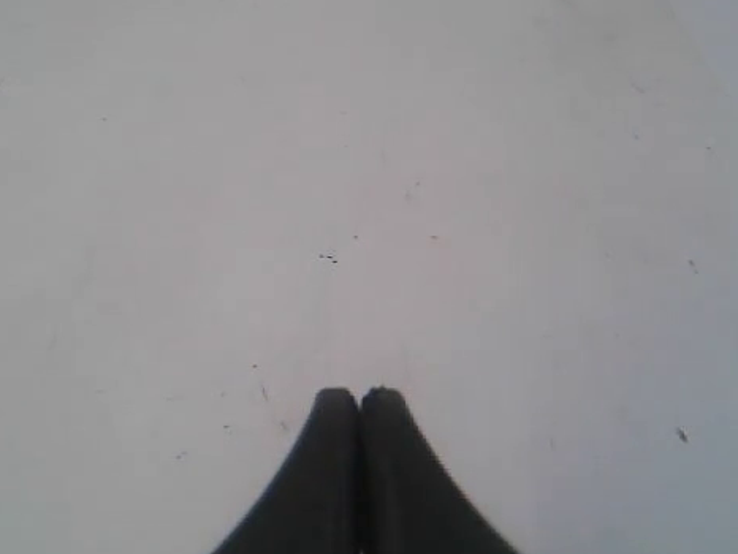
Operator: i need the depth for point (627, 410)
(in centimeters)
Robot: In camera coordinates, point (627, 410) has a depth of 25 centimeters.
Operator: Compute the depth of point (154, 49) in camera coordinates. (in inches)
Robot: The z-distance from the camera to point (154, 49) is 16 inches.
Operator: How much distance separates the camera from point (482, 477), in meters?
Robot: Point (482, 477) has a depth from the camera of 0.23 meters.
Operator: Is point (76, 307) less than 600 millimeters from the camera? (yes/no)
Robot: Yes
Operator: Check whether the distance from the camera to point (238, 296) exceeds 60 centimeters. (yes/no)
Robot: No
